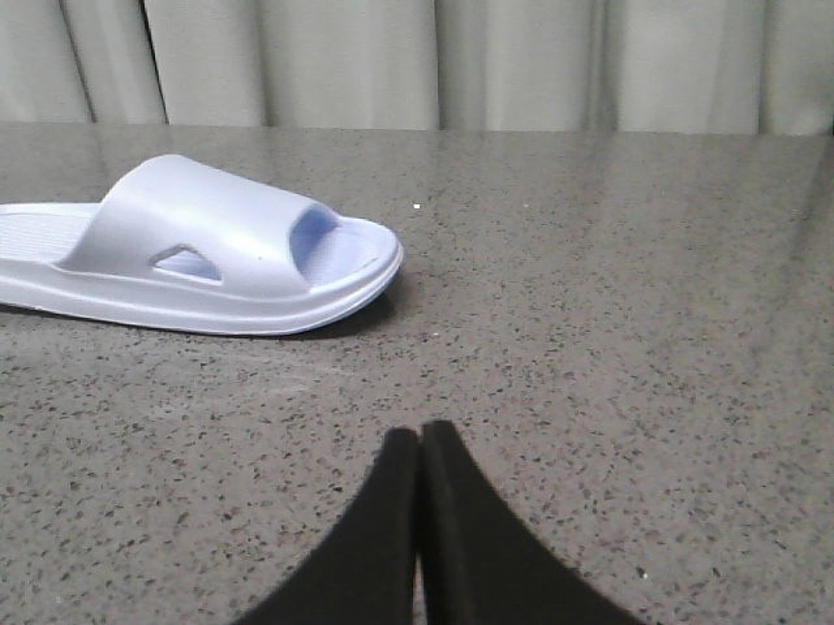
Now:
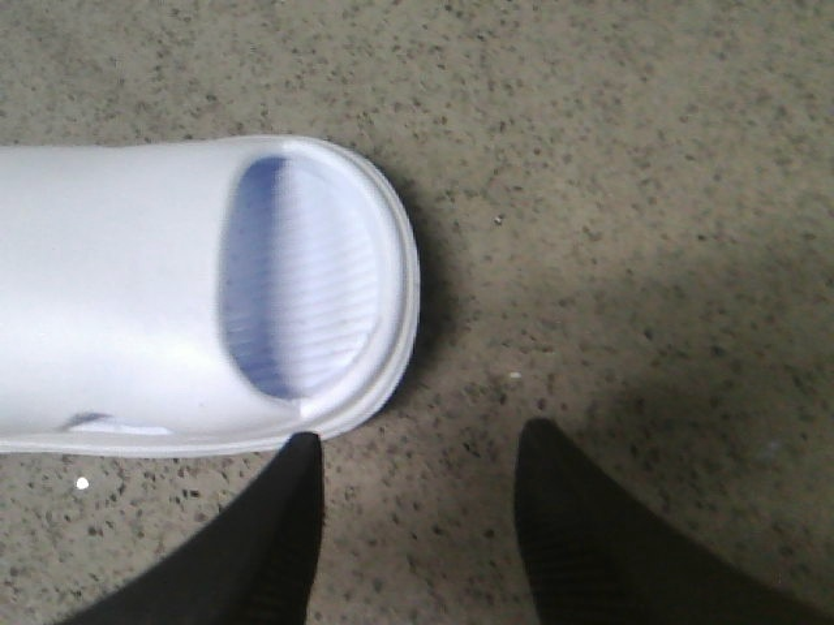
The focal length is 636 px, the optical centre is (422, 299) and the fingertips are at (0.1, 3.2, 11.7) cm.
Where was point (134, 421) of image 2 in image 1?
[209, 261]
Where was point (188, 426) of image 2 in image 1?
[240, 275]
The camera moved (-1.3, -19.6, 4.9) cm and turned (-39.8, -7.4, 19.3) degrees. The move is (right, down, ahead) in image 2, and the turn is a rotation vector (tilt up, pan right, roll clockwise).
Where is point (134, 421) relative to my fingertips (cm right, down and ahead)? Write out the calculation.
Same point in image 1: (209, 261)
Lens distortion: small
With the camera's turn undone = (209, 261) rotated by (39.8, 7.4, -19.3) degrees = (161, -178)
Parallax in y = -178 - 421 = -599 px
Pixels from centre = -178 - 299 = -477 px
Depth = (focal length * move down - pixels from centre * move ahead) / parallax = (636 * (-19.6) - (-477) * 4.9) / (-599) = (-12465.6 - (-2337.3)) / (-599) = -10128.3 / (-599) = 16.9 cm
Right of the camera = (x - centre x) * depth / focal length = (134 - 422) * 16.9 / 636 = -7.7 cm
Down from the camera = (y - centre y) * depth / focal length = (421 - 299) * 16.9 / 636 = 3.2 cm
From the fingertips = (right, down, depth) - fingertips = (-7.7, 3.2, 16.9) - (0.1, 3.2, 11.7) = (-7.8, 0.0, 5.2) cm
Between the fingers? no
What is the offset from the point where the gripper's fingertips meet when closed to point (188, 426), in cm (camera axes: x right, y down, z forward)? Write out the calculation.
Same point in image 1: (240, 275)
Lens distortion: small
With the camera's turn undone = (240, 275) rotated by (39.8, 7.4, -19.3) degrees = (204, -174)
Parallax in y = -174 - 426 = -600 px
Pixels from centre = -174 - 299 = -473 px
Depth = (focal length * move down - pixels from centre * move ahead) / parallax = (636 * (-19.6) - (-473) * 4.9) / (-600) = (-12465.6 - (-2317.7)) / (-600) = -10147.9 / (-600) = 16.9 cm
Right of the camera = (x - centre x) * depth / focal length = (188 - 422) * 16.9 / 636 = -6.2 cm
Down from the camera = (y - centre y) * depth / focal length = (426 - 299) * 16.9 / 636 = 3.4 cm
From the fingertips = (right, down, depth) - fingertips = (-6.2, 3.4, 16.9) - (0.1, 3.2, 11.7) = (-6.3, 0.2, 5.2) cm
Between the fingers? no
